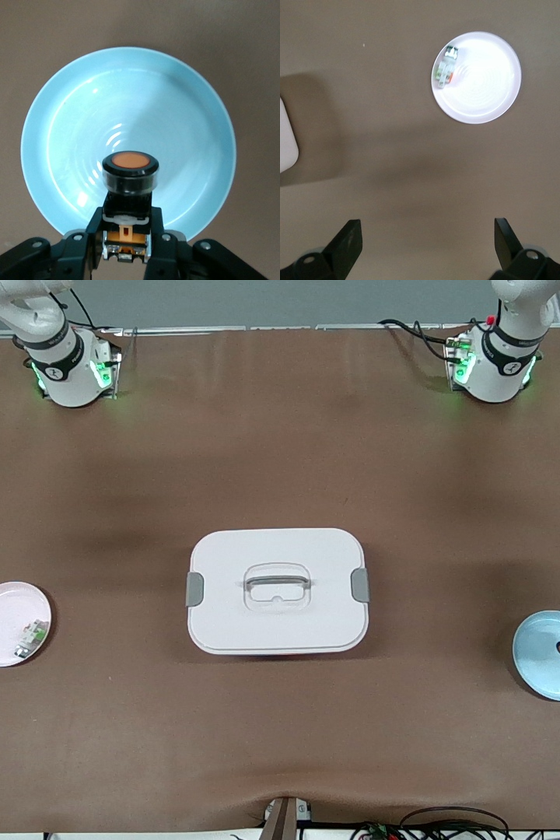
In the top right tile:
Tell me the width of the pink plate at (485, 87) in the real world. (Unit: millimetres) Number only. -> 187
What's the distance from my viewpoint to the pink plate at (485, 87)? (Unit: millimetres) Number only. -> 486
